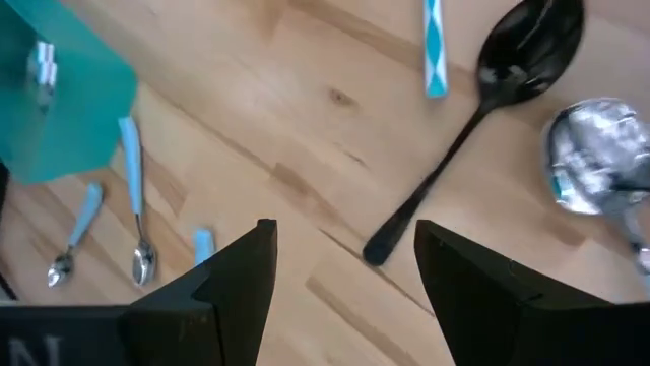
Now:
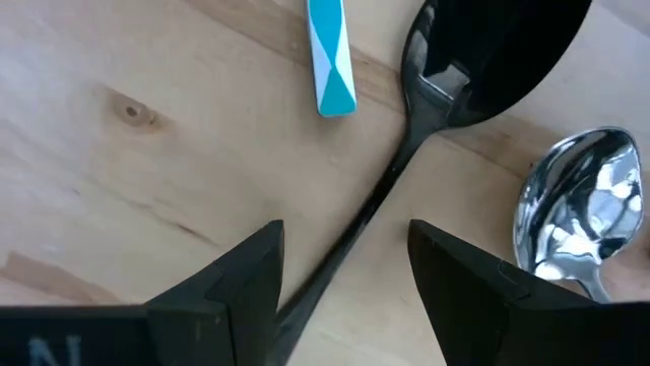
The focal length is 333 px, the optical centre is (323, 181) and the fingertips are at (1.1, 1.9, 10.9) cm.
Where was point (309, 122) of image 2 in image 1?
[422, 101]
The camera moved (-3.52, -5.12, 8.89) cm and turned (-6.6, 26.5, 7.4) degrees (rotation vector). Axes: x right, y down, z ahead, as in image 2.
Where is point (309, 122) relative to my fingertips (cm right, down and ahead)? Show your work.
Match in image 1: (422, 101)
Lens distortion: small
Without the rotation = (422, 101) rotated by (6.6, -26.5, -7.4) degrees = (252, 58)
Disparity in y = 58 − 122 = -64 px
Pixels from centre = 58 − 181 = -123 px
Depth = (focal length × move down − pixels from centre × move ahead) ÷ disparity = (333 × (-5.12) − (-123) × 8.89) ÷ (-64) = (-1704.96 − (-1093.47)) ÷ (-64) = -611.49 ÷ (-64) = 9.6 cm
Right of the camera = (x − centre x) × depth ÷ focal length = (309 − 323) × 9.6 ÷ 333 = -0.4 cm
Down from the camera = (y − centre y) × depth ÷ focal length = (122 − 181) × 9.6 ÷ 333 = -1.7 cm
From the fingertips = (right, down, depth) − fingertips = (-0.4, -1.7, 9.6) − (1.1, 1.9, 10.9) = (-1.5, -3.6, -1.3) cm
Would closing now pinch that exact spot? no
